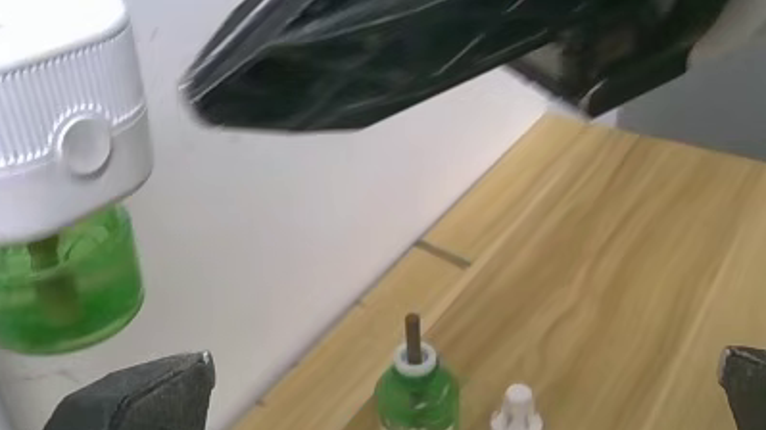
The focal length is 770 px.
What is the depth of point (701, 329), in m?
0.46
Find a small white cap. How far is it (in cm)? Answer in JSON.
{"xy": [515, 427], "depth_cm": 38.6}
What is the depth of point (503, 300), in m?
0.49
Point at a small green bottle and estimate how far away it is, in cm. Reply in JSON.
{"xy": [415, 404], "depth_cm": 38.7}
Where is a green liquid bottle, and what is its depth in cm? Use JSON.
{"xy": [48, 279], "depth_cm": 18.6}
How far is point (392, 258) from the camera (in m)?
0.52
